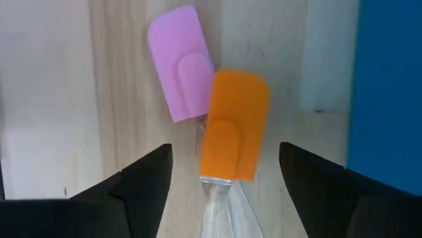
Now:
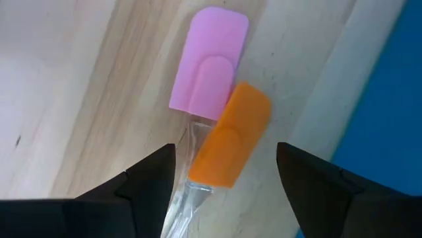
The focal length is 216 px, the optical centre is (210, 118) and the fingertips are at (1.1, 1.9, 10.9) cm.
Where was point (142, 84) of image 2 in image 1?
[142, 106]
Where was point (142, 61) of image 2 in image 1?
[133, 85]
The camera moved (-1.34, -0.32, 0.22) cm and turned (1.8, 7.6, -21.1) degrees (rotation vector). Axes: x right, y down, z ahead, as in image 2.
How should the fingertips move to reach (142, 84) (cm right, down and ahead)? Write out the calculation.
Match in image 1: (142, 106)
Lens distortion: small
With the camera's turn undone = (142, 106) rotated by (-1.8, -7.6, 21.1) degrees = (118, 82)
Shift in x = 118 - 142 = -24 px
Pixels from centre = 118 - 210 = -92 px
Depth = (focal length × move right - pixels from centre × move ahead) / shift = (216 × (-1.34) - (-92) × 0.22) / (-24) = (-289.44 - (-20.24)) / (-24) = -269.2 / (-24) = 11.2 cm
Right of the camera = (x - centre x) × depth / focal length = (142 - 210) × 11.2 / 216 = -3.5 cm
Down from the camera = (y - centre y) × depth / focal length = (84 - 118) × 11.2 / 216 = -1.8 cm
Offset = (right, down, depth) - fingertips = (-3.5, -1.8, 11.2) - (1.1, 1.9, 10.9) = (-4.6, -3.7, 0.3) cm
Would closing now pinch that exact spot? no
